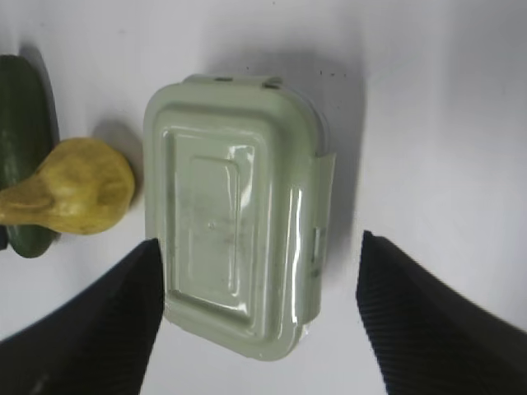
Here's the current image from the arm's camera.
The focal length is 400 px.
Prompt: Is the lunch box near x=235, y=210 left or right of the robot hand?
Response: left

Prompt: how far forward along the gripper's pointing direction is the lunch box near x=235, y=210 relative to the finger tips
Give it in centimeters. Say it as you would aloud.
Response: seven centimetres

